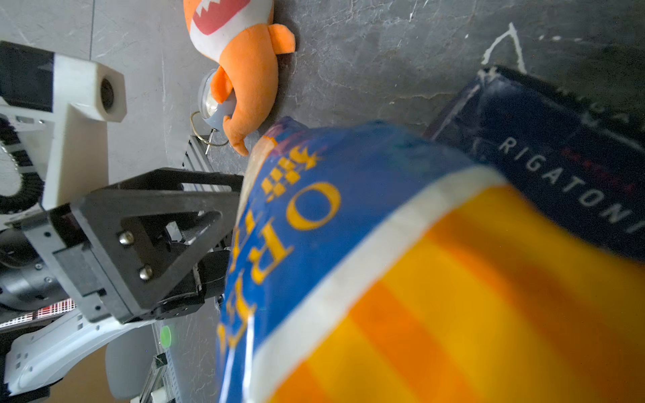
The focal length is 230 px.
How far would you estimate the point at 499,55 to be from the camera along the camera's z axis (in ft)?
0.516

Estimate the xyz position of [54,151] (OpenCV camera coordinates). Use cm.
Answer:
(-14.1, -2.6, 12.5)

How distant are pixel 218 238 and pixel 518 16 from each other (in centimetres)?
24.0

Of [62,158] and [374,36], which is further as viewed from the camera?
[374,36]

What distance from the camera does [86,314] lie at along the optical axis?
12.6 centimetres

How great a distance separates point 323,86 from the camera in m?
0.262

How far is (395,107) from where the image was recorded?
0.206 meters

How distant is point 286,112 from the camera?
12.01 inches

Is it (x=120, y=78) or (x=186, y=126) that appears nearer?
(x=120, y=78)

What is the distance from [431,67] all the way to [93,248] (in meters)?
0.255

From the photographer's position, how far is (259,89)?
287mm

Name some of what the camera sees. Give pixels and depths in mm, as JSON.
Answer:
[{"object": "rigatoni box", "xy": [558, 157], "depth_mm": 95}]

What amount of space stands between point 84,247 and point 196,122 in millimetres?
431

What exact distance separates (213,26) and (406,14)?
0.716 feet

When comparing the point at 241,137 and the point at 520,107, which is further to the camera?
the point at 241,137

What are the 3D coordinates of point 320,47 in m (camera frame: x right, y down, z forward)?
(0.014, -0.169, 0.265)

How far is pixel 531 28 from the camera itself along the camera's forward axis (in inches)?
5.78

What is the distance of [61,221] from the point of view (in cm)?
11.8
